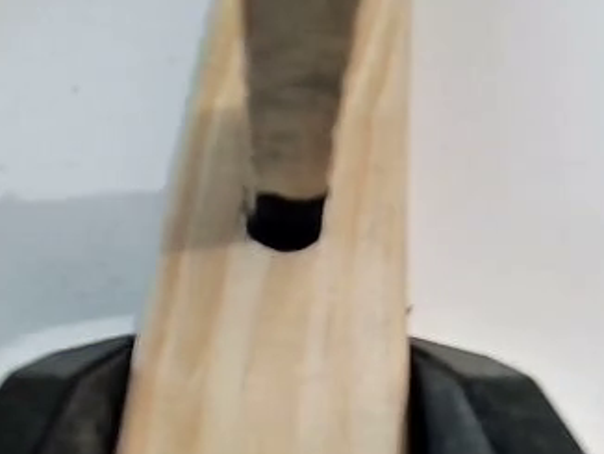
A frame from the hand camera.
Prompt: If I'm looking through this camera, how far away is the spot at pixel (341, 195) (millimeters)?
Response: about 101 millimeters

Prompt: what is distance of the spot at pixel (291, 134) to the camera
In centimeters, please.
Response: about 7.3 centimeters

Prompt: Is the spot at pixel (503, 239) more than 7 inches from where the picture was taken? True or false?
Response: false

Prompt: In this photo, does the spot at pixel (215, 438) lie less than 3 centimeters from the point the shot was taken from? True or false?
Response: false

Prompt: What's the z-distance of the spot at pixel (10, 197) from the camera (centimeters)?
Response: about 11.2 centimeters

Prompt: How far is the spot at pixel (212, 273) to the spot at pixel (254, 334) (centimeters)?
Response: about 1.3 centimeters

